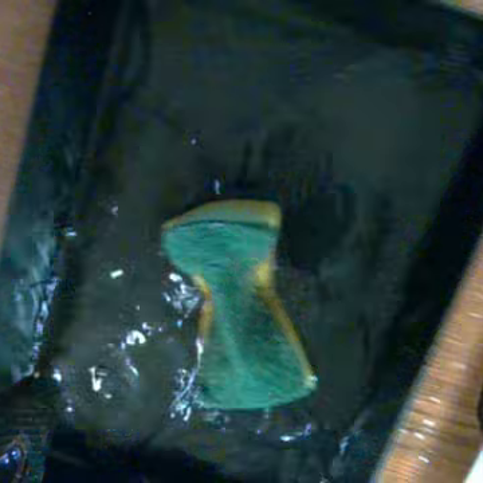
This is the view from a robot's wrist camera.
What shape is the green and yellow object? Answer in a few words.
Like an hourglass
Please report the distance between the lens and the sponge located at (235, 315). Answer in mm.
Around 192mm
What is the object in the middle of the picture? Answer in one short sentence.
It is a sponge with a green top and yellow sides.
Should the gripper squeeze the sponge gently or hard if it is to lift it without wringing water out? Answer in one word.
Gently
